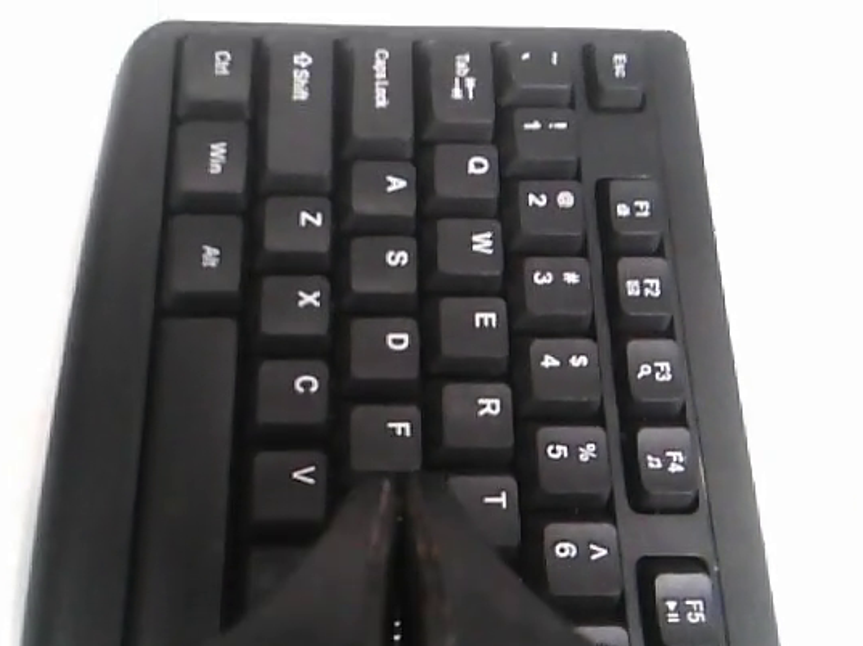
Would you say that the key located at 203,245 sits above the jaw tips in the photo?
yes

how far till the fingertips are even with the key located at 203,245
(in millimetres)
69

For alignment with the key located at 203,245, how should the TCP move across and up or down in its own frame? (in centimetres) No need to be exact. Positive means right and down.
[-4, -4]

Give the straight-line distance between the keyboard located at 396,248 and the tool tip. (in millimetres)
78

